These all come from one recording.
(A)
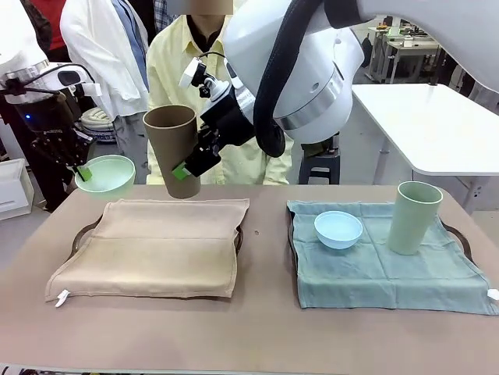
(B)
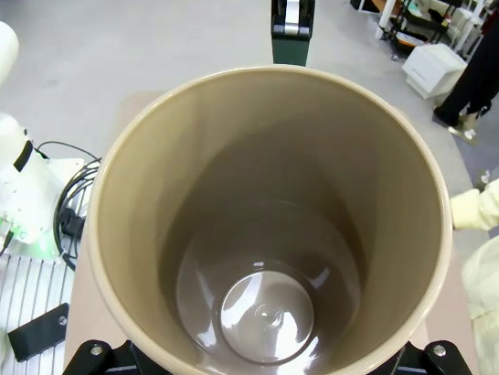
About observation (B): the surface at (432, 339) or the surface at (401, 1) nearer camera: The surface at (432, 339).
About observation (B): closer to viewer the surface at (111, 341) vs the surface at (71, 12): The surface at (111, 341).
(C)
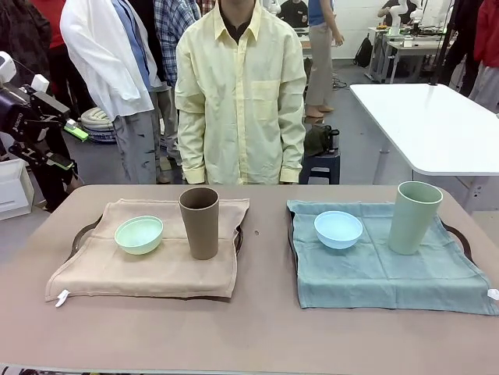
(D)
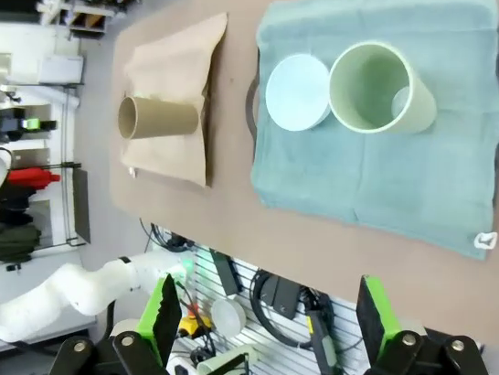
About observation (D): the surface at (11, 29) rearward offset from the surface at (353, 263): 2.27 m.
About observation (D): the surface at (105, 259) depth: 3.41 m.
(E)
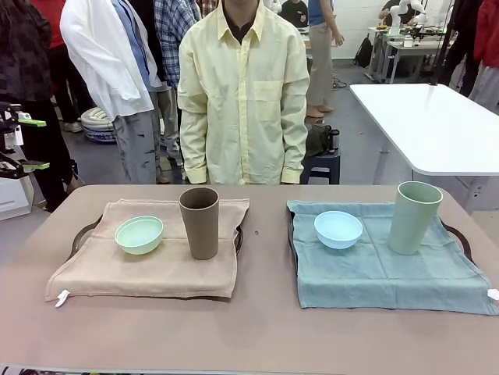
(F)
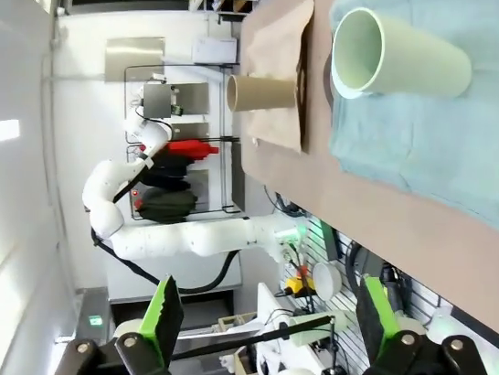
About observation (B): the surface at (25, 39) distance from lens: 2.23 m.
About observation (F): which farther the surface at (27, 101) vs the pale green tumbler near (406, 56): The surface at (27, 101).
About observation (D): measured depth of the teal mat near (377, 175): 0.44 m.
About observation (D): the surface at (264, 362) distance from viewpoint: 0.85 m.
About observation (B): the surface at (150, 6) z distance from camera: 2.47 m.
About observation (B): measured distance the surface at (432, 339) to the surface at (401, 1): 2.64 m.
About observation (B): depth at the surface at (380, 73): 2.18 m.
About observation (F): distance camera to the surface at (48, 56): 3.35 m.
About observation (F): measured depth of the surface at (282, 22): 0.80 m.
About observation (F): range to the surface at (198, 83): 4.07 m.
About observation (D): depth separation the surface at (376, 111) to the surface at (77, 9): 2.02 m.
